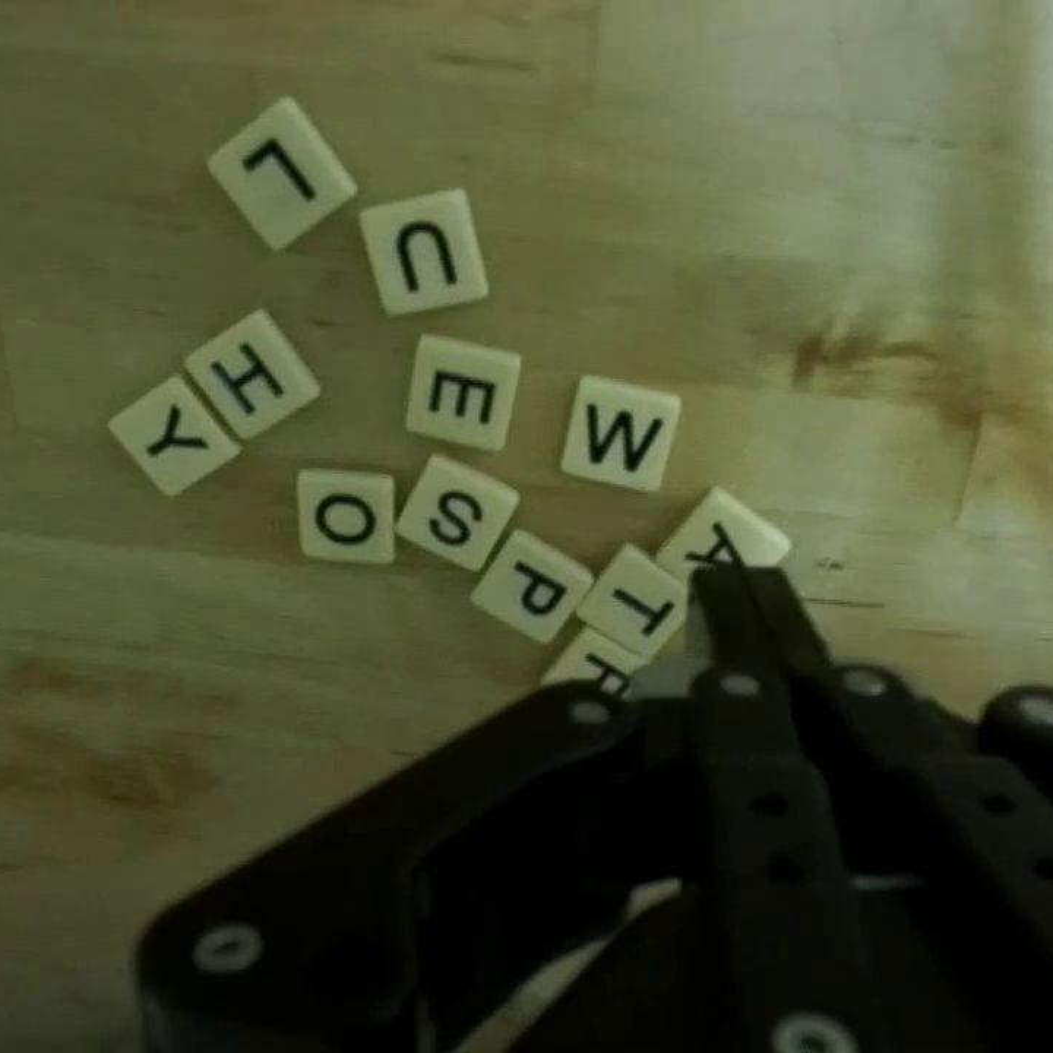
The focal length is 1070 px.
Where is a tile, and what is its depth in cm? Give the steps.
Position in the image: (170, 433)
Edge pixels: (141, 398), (204, 475)
Size in the image = √((204 − 141)² + (475 − 398)²) = 99 px
Physical size ≈ 1.8 cm
Distance = focal length × physical size / size in the image = 1070 × 1.8 / 99 = 19.5 cm
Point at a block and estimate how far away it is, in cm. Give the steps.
Position in the image: (274, 165)
Edge pixels: (237, 207), (323, 142)
Size in the image = √((323 − 237)² + (207 − 142)²) = 108 px
Physical size ≈ 1.9 cm
Distance = focal length × physical size / size in the image = 1070 × 1.9 / 108 = 18.8 cm
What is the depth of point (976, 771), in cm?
10.3
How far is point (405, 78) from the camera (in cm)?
17.6
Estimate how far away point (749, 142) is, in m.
0.17
